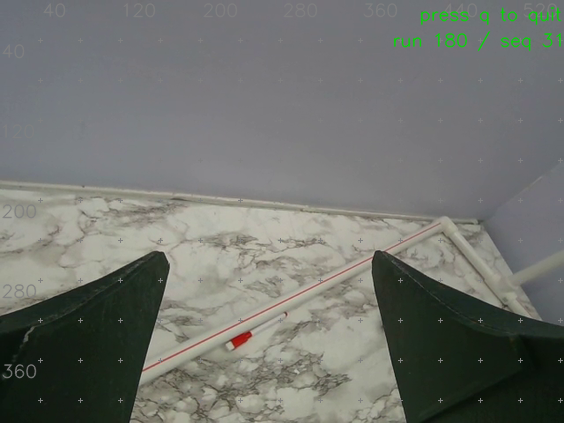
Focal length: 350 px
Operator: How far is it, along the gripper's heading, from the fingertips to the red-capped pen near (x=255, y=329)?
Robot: ~12.0 centimetres
